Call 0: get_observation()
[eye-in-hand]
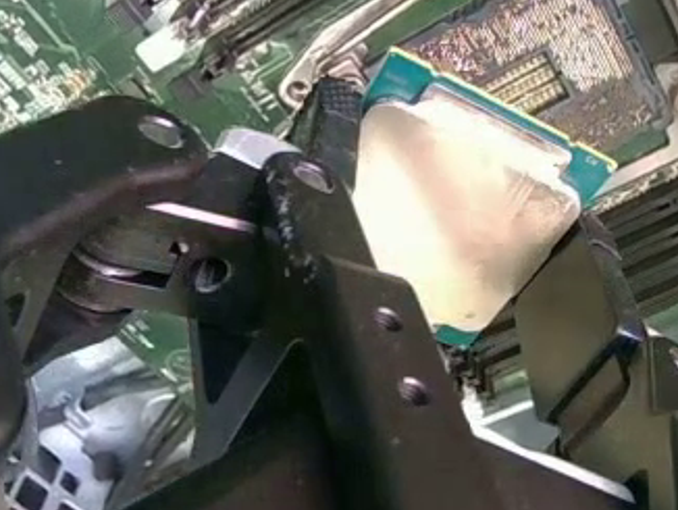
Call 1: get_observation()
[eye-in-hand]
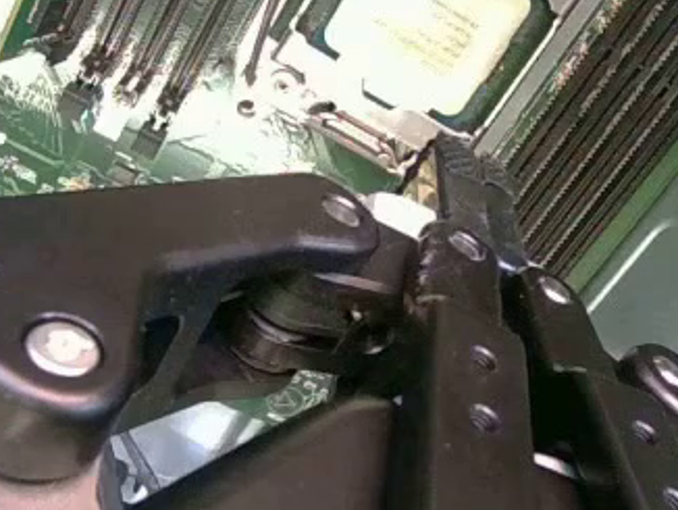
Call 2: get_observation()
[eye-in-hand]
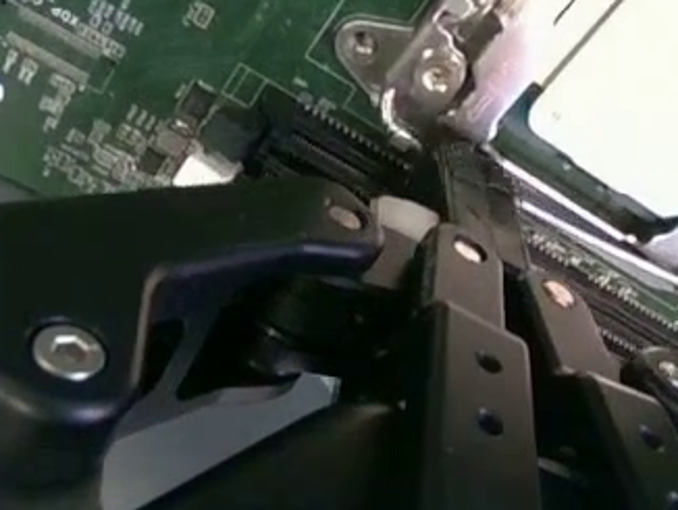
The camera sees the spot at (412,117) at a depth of 14.6 centimetres.
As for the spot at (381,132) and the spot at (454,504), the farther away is the spot at (381,132).
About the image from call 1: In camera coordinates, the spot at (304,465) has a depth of 7.6 centimetres.
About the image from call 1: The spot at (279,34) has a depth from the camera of 21.5 centimetres.
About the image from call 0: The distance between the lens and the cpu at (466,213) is 14.3 centimetres.
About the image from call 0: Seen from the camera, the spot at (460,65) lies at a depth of 19.3 centimetres.
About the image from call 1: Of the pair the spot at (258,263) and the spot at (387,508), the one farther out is the spot at (258,263).
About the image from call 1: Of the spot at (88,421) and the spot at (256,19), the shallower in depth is the spot at (88,421).
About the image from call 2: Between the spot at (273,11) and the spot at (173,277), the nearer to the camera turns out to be the spot at (173,277).
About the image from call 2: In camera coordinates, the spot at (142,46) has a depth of 14.6 centimetres.
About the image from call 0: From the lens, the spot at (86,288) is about 10.0 centimetres away.
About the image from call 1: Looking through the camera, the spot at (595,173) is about 23.7 centimetres away.
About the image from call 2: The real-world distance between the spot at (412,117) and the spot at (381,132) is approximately 0.9 centimetres.
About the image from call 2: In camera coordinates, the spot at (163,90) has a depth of 15.0 centimetres.
